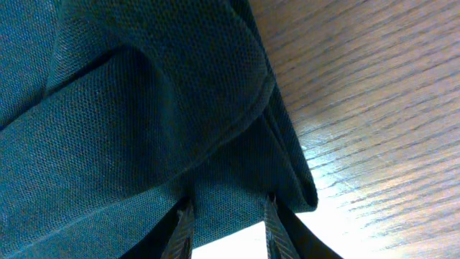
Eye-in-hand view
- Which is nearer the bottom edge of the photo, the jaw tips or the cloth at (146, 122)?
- the jaw tips
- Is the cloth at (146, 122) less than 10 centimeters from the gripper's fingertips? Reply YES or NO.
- YES
